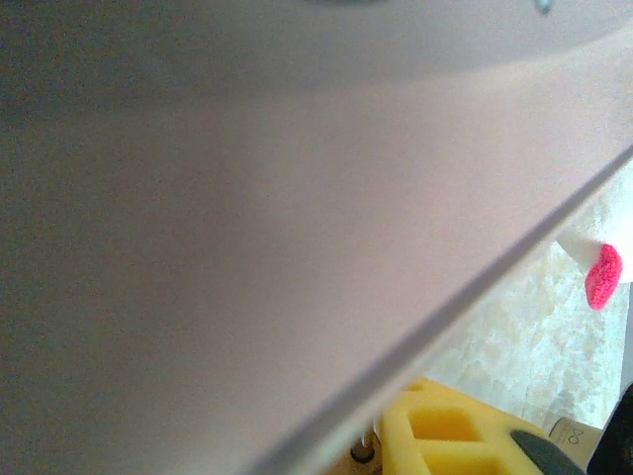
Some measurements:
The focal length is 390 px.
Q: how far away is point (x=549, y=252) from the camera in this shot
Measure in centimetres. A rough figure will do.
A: approx. 28 cm
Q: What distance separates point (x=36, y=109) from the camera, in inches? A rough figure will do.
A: approx. 3 in
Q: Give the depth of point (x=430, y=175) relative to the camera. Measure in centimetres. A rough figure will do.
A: approx. 16 cm
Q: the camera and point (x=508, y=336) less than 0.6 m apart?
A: yes
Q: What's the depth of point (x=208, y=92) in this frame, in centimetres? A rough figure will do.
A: approx. 10 cm
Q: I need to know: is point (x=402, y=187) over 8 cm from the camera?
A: yes
